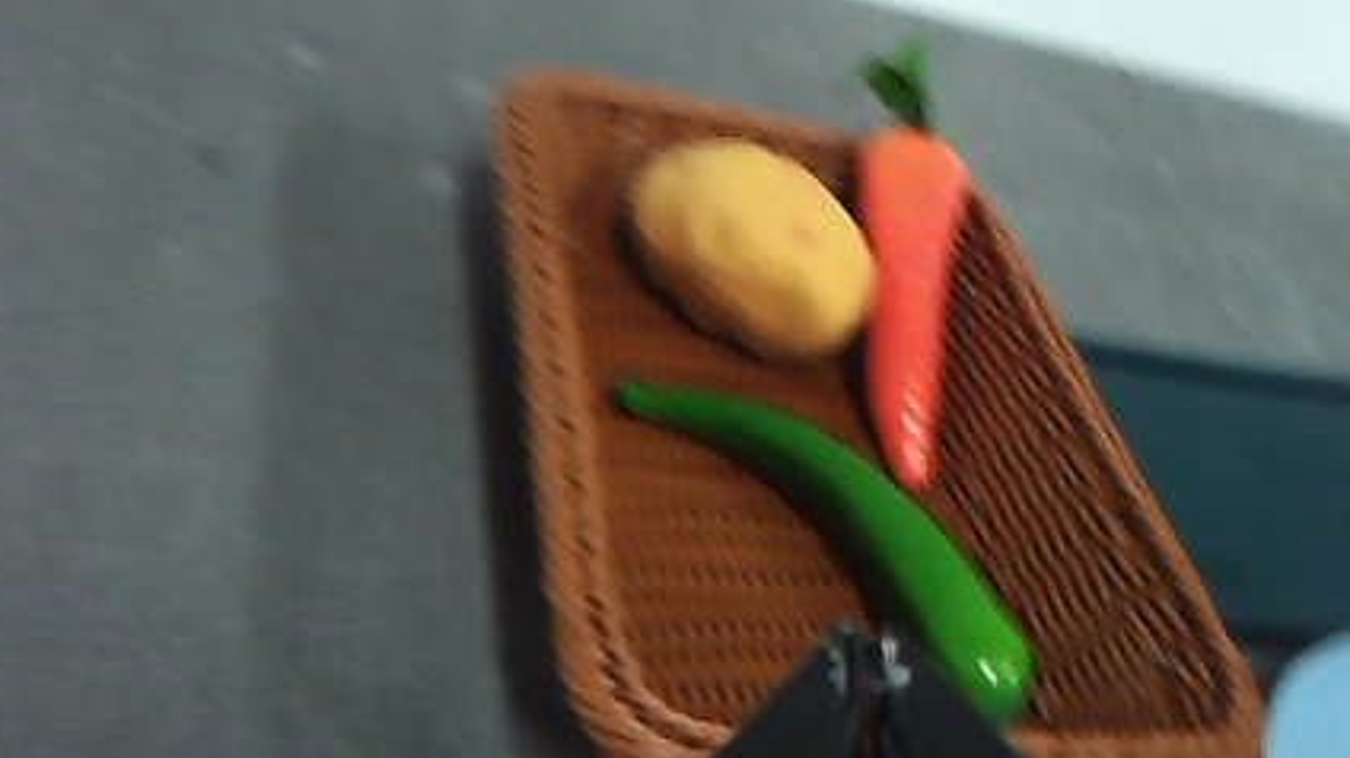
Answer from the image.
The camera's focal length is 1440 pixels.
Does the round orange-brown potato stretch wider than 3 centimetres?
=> Yep.
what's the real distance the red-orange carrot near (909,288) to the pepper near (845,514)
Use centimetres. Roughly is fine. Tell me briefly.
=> 10 centimetres
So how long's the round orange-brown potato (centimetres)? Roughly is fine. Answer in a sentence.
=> It measures roughly 9 centimetres.
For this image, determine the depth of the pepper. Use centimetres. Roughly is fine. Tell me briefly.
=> Close to 43 centimetres.
